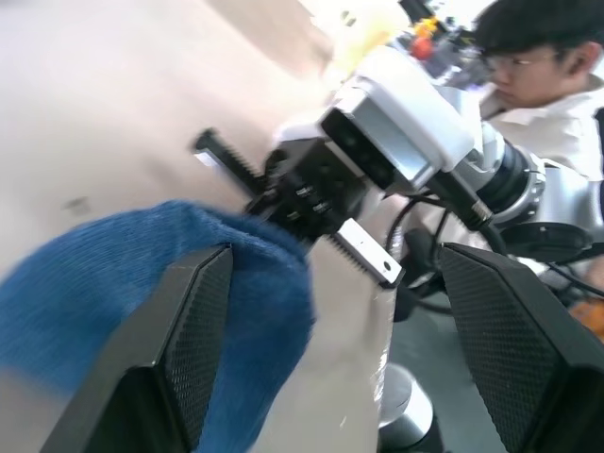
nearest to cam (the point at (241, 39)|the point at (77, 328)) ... point at (77, 328)
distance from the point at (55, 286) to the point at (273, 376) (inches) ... 2.8
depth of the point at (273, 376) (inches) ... 4.8
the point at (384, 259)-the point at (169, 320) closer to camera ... point at (169, 320)
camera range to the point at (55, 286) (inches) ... 4.2
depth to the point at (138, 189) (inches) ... 7.0
